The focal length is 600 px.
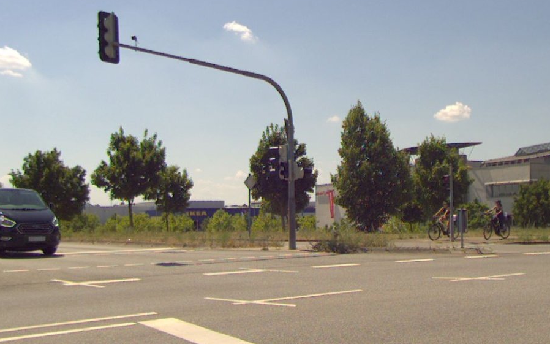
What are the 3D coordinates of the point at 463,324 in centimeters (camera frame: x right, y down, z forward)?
(229, 178, 726)

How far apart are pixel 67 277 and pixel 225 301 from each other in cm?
381

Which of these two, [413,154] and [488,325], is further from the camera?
[413,154]

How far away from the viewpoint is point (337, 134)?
39.8 meters

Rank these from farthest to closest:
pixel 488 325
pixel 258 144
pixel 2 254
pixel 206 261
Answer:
pixel 258 144 → pixel 2 254 → pixel 206 261 → pixel 488 325

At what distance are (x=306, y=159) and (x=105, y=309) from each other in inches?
1554

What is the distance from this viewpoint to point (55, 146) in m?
59.4

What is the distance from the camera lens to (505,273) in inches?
501

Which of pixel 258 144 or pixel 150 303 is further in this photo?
pixel 258 144

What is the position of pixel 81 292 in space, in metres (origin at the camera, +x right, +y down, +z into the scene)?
(-3.00, 1.79, 9.32)

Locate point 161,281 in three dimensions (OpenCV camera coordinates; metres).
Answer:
(-2.00, 1.85, 10.54)

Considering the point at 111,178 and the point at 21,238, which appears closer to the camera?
the point at 21,238

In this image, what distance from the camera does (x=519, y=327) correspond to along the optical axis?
23.4 ft

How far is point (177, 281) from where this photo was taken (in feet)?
34.6

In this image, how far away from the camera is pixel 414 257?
1608cm

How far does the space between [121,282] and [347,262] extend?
19.6 feet

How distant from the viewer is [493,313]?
814 centimetres

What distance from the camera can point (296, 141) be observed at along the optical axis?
46659 mm

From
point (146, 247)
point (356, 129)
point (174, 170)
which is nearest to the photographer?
point (146, 247)

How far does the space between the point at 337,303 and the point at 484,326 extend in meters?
2.13

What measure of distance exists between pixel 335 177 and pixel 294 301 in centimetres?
3048

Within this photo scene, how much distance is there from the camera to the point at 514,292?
9983 mm

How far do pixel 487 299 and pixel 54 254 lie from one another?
11334mm
